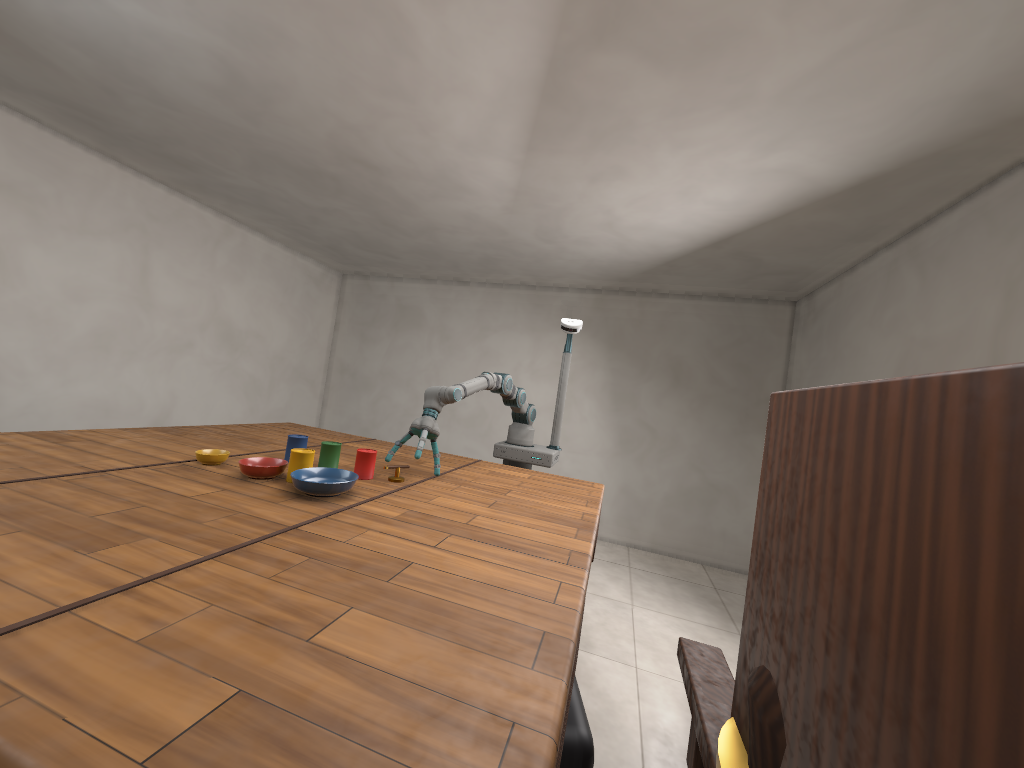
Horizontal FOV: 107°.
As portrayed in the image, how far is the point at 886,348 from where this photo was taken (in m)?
1.984

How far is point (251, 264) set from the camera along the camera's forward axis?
3.335 m

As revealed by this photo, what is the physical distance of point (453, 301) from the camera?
3.986 m

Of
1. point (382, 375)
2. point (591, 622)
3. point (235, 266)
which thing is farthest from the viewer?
point (382, 375)

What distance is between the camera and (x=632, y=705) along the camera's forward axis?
1.552 meters

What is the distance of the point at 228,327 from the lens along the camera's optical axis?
3.215 m

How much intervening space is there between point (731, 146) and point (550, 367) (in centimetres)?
233.9

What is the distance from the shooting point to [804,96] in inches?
49.23

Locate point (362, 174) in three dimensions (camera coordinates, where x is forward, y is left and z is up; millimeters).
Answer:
(2139, 837, 1172)

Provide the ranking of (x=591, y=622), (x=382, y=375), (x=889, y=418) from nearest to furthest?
(x=889, y=418)
(x=591, y=622)
(x=382, y=375)

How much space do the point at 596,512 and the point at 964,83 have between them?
1.704 m

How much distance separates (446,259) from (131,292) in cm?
218.7

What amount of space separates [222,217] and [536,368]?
2.885 metres

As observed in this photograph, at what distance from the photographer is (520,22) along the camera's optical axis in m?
1.140

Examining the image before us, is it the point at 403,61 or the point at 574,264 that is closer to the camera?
the point at 403,61

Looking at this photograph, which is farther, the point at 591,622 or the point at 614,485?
the point at 614,485

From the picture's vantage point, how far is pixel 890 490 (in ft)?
2.023

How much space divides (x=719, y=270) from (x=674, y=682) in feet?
8.249

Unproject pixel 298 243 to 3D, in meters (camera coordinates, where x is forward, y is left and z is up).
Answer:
(3.518, 1.965, 1.293)

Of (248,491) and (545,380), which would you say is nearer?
(248,491)

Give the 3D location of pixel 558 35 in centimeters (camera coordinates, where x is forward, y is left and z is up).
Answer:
(116.3, -14.2, 106.1)

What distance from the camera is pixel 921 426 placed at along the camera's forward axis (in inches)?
22.50

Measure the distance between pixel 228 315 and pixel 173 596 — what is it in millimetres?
3372
